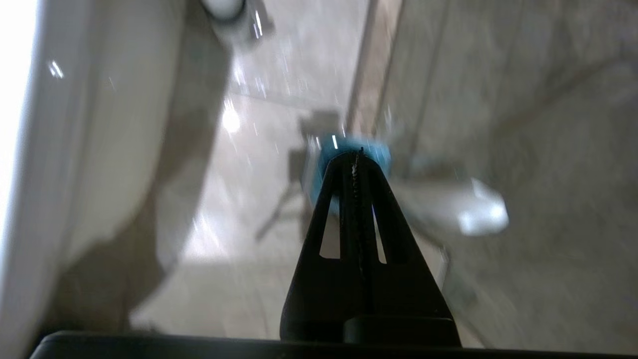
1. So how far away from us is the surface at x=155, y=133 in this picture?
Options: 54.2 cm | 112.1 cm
54.2 cm
